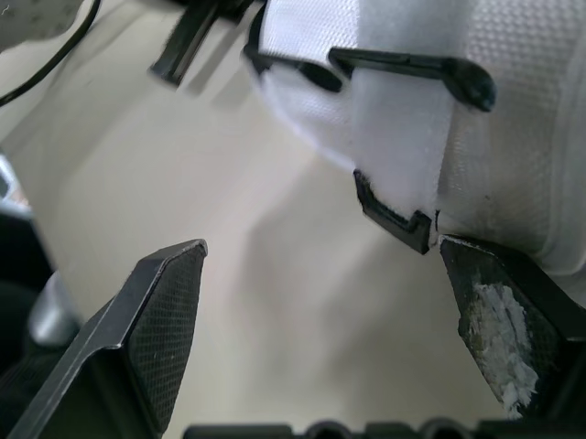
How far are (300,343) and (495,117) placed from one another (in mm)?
77

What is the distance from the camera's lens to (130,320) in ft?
0.201

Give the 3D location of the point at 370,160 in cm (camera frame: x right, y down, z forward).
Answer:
(2.0, -1.6, 9.0)

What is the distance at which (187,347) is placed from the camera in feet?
0.279

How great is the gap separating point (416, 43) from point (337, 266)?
2.55 inches

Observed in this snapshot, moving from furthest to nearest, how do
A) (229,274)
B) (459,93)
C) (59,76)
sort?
(59,76) > (229,274) > (459,93)

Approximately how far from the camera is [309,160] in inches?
5.00

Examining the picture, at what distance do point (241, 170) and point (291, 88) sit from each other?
4.3 centimetres

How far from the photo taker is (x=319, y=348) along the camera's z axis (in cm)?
10.2

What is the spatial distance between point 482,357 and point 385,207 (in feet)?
0.142

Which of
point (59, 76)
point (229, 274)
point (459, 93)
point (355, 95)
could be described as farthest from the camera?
point (59, 76)

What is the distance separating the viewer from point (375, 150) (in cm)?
8.6

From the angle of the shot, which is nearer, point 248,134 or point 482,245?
point 482,245

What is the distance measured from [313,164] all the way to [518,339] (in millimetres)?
81

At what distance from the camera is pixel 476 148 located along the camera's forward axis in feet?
0.220

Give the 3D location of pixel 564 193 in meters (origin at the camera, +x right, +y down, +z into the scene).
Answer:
(0.048, -0.005, 0.062)

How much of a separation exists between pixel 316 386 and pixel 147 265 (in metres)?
0.057

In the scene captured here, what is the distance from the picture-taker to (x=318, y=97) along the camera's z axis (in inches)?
3.82

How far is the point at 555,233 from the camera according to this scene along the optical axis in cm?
6.9

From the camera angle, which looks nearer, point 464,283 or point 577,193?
point 577,193

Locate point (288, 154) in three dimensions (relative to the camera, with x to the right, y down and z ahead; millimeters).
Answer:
(-1, -26, 131)

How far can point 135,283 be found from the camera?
2.75 inches

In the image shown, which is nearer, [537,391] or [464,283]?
[537,391]
